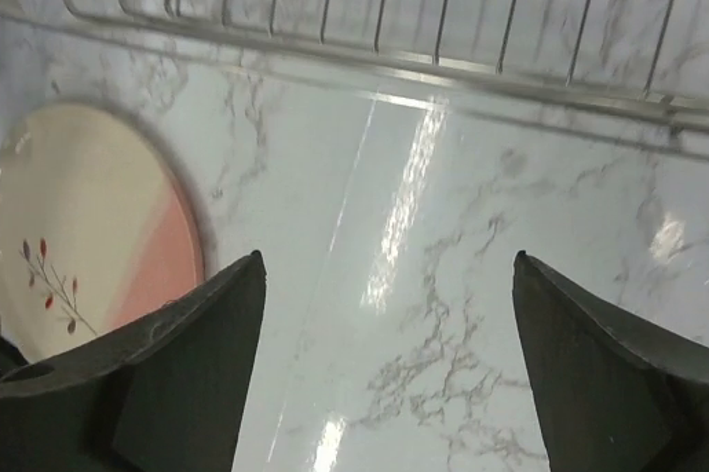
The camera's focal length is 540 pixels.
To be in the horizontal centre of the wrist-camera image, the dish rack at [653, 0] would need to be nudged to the left.
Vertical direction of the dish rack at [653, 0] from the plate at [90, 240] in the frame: up
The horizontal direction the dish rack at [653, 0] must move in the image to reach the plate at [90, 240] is left.
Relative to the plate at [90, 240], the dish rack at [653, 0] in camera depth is closer.
